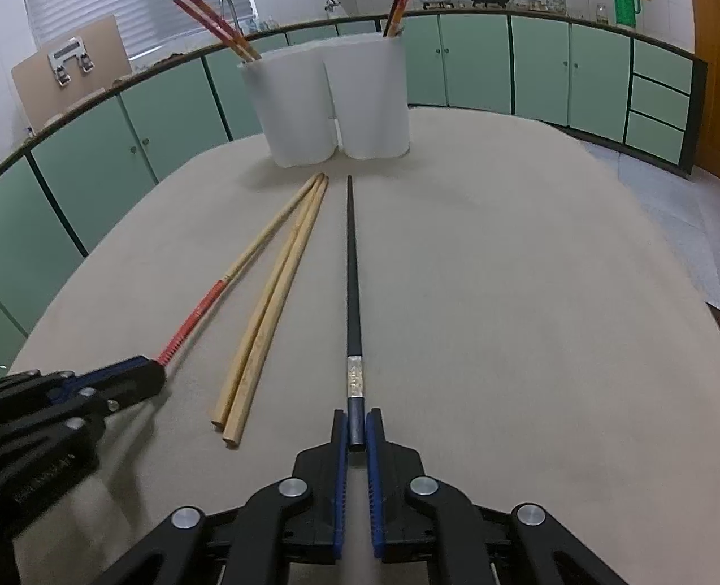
How much more distant than the black chopstick @ (352, 284) is the spot at pixel (322, 79) in mm?
82 mm more distance.
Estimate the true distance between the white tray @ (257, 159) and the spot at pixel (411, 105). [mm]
I can't see the white tray here.
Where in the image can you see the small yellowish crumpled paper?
There isn't a small yellowish crumpled paper in this view.
Can you tell how far the spot at pixel (450, 326) is from the camera in mm?
Estimated at 155 mm.
